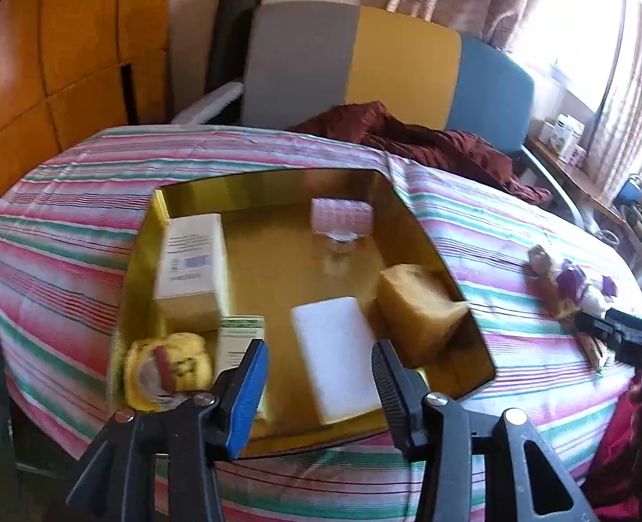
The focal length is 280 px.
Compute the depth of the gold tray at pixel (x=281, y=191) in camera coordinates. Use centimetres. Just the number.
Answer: 32.7
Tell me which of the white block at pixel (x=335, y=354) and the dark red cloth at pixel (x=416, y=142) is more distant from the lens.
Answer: dark red cloth
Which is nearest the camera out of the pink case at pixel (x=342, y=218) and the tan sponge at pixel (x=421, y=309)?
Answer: tan sponge
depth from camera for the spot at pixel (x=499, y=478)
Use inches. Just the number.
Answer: 1.7
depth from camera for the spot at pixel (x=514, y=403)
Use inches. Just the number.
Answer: 7.8
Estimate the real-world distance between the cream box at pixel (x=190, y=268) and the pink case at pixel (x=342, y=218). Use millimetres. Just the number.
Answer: 164
